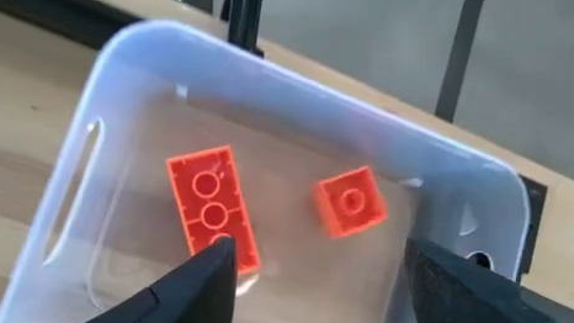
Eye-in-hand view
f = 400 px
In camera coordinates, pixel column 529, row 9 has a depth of 139.2 cm.
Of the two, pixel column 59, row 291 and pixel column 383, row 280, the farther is pixel column 383, row 280.
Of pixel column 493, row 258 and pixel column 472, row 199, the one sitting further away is pixel column 472, row 199.
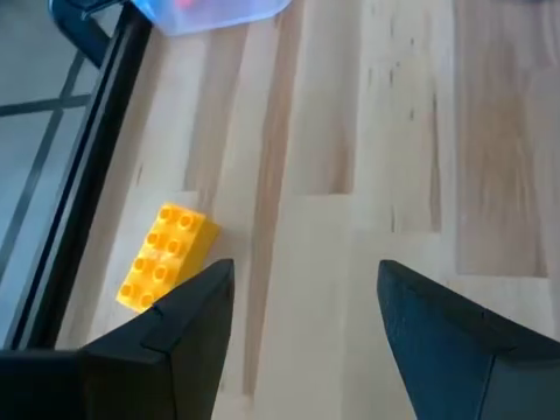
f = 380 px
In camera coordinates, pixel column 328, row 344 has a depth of 18.6 cm.
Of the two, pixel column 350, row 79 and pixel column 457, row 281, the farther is pixel column 350, row 79.
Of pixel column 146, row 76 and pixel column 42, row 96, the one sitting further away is pixel column 42, row 96.
